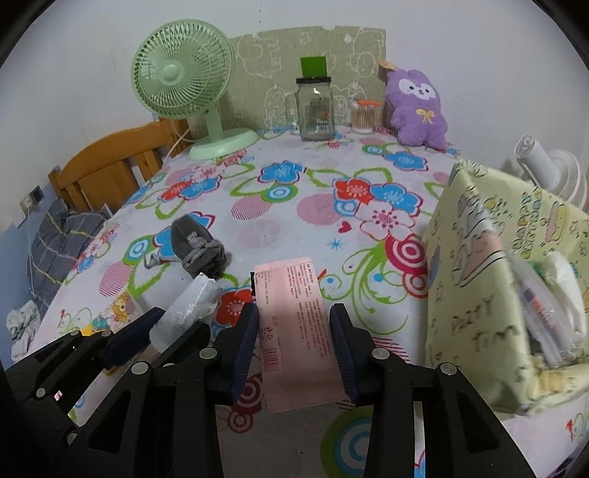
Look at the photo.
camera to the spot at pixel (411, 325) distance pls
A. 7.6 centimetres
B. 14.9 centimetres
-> B.
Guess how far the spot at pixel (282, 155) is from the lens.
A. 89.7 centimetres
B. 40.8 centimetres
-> B.
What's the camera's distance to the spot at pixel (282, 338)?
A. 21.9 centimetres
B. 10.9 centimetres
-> B.
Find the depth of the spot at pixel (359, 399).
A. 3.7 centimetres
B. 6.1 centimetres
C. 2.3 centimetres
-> B.
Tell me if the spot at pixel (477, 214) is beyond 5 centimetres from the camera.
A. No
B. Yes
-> B.
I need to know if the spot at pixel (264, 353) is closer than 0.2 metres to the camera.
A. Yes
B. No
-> A.
